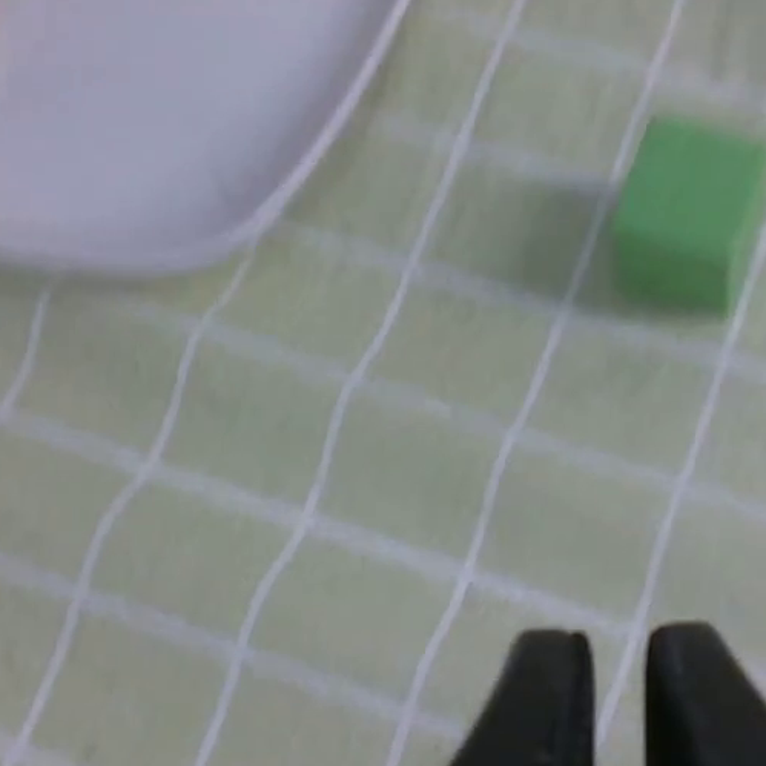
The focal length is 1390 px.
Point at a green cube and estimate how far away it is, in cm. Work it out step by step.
Position in the image: (691, 214)
Edges: (658, 311), (711, 126)
Span in pixels = sqrt((711 - 658)^2 + (311 - 126)^2) = 192 px
Actual span ≈ 5.5 cm
Distance from the camera = focal length * actual span / span in pixels = 1390 * 5.5 / 192 = 39.8 cm
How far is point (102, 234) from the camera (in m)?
0.417
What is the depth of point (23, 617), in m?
0.385
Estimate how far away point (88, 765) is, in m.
0.367
